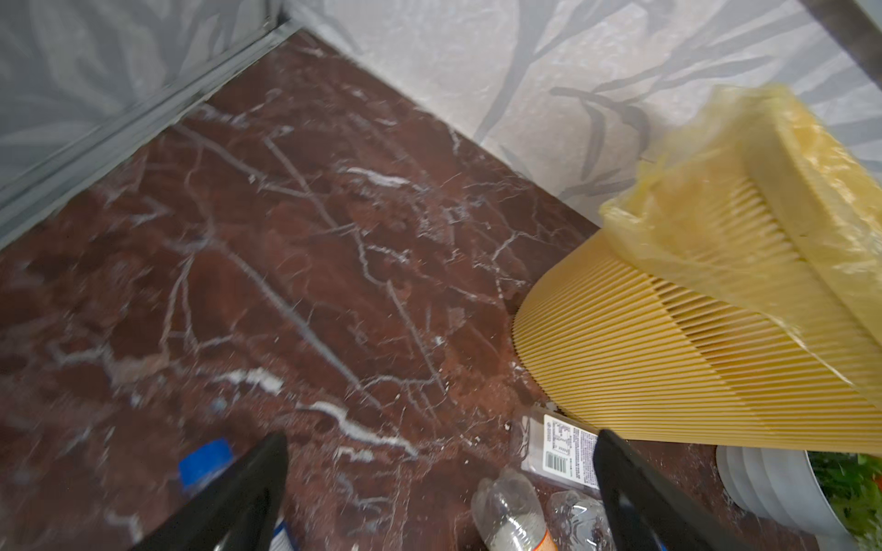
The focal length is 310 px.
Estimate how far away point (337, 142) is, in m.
0.431
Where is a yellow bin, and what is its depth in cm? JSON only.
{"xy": [703, 328], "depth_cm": 22.8}
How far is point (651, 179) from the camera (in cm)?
27.3
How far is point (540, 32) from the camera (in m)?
0.447
